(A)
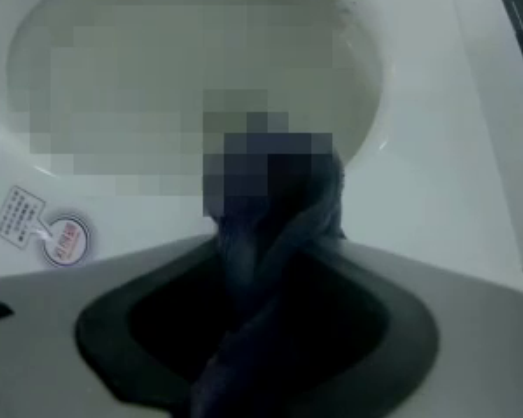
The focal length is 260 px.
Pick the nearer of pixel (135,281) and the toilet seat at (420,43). pixel (135,281)
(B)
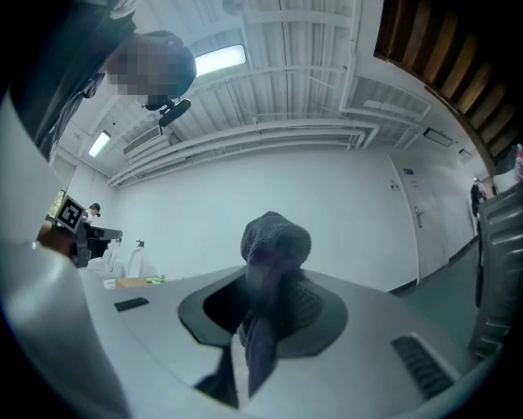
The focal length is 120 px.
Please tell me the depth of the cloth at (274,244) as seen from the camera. 3.4in
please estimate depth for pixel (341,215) 51.1in
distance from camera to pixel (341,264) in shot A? 3.5in
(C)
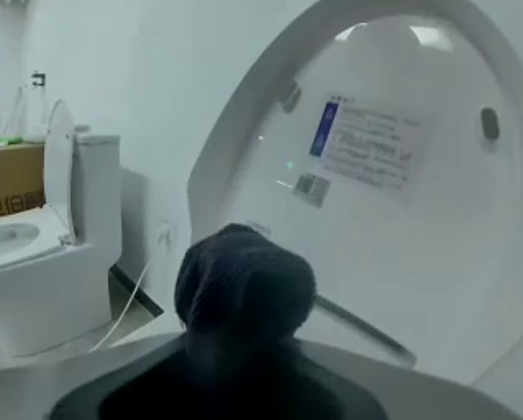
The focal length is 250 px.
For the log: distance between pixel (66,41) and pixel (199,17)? 45.4in
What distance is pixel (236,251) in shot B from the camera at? 53.2in
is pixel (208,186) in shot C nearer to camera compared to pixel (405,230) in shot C no
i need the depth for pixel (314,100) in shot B 48.7in
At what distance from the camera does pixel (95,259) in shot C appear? 26.7in
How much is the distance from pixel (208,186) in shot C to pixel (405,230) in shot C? 10.2in
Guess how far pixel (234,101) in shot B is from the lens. 50.5in
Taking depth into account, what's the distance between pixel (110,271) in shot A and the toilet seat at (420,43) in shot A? 9.0in
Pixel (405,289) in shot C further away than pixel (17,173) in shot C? no
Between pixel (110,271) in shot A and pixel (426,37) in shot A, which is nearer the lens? pixel (110,271) in shot A
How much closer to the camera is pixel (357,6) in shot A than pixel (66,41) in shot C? 30.6in
